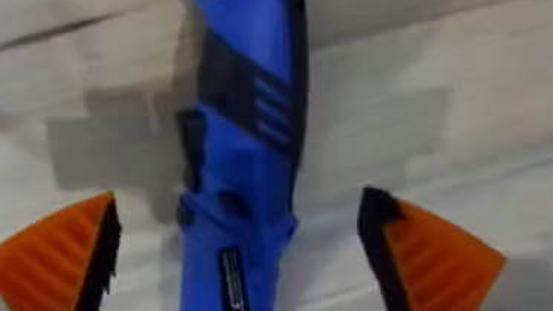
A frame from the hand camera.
Give me the depth of the point at (513, 229).
[A] 63.4 centimetres [B] 246.3 centimetres [C] 32.2 centimetres [D] 124.9 centimetres
-> C
what depth is the point at (512, 72) at
[A] 131.0 centimetres [B] 12.9 centimetres [C] 27.9 centimetres [D] 60.5 centimetres
-> C
What's the depth to the point at (366, 79)?
[A] 46.4 centimetres [B] 25.9 centimetres
-> B
What distance separates the point at (152, 261) from the camera?
[A] 26.8 centimetres [B] 6.1 centimetres [C] 12.7 centimetres [D] 2.9 centimetres
-> A
What's the camera depth reading for the point at (34, 134)?
[A] 37.4 centimetres [B] 22.8 centimetres [C] 13.9 centimetres [D] 61.3 centimetres
-> B
How far is the point at (324, 60) from me, looking through this camera?
[A] 25.0 centimetres [B] 50.7 centimetres
-> A
